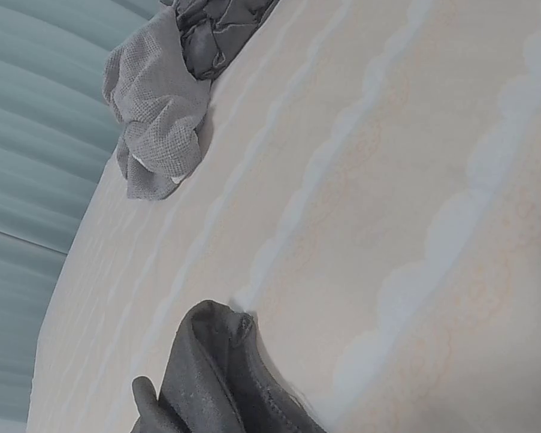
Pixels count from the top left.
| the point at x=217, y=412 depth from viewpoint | 10.7 cm |
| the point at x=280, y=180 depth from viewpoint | 18.2 cm |
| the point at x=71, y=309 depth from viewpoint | 57.4 cm |
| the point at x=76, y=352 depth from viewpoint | 40.5 cm |
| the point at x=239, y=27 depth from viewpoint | 35.3 cm |
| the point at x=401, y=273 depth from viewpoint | 10.4 cm |
